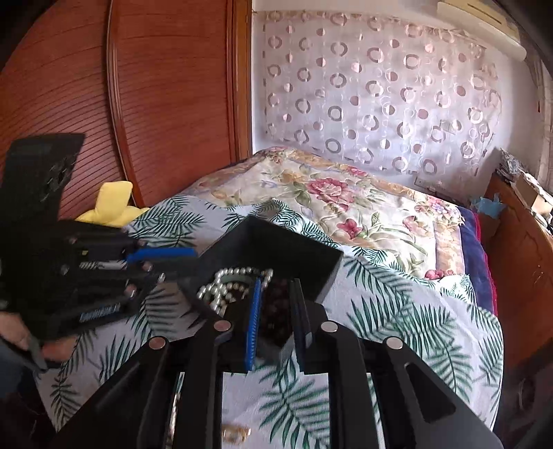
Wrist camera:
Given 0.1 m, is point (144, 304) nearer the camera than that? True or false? False
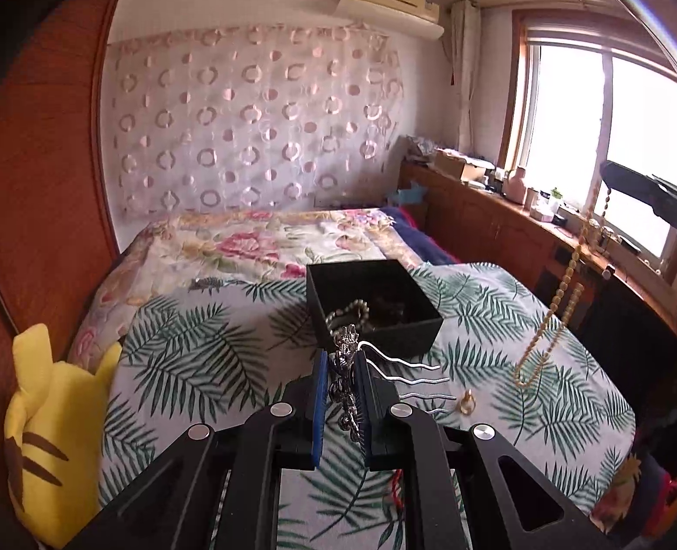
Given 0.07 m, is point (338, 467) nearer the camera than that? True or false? False
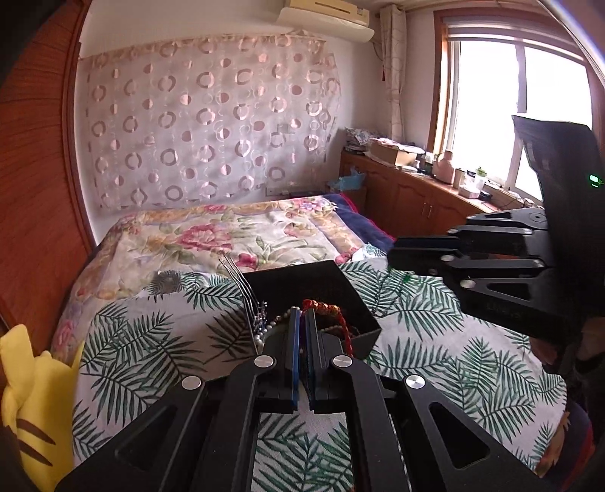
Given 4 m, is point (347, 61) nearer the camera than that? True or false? True
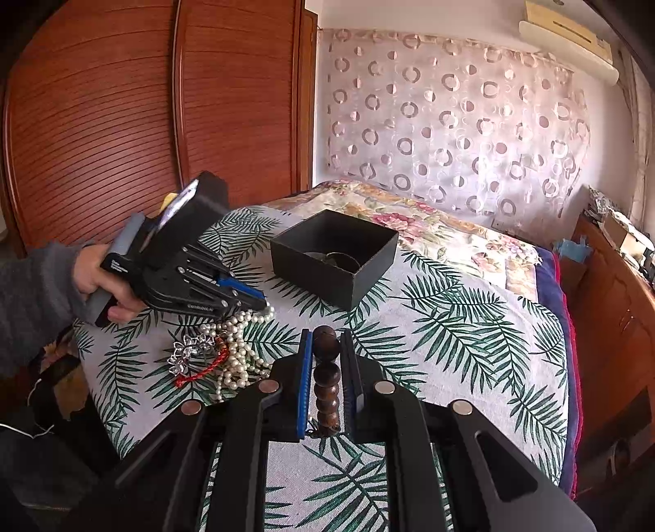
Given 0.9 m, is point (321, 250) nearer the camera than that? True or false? True
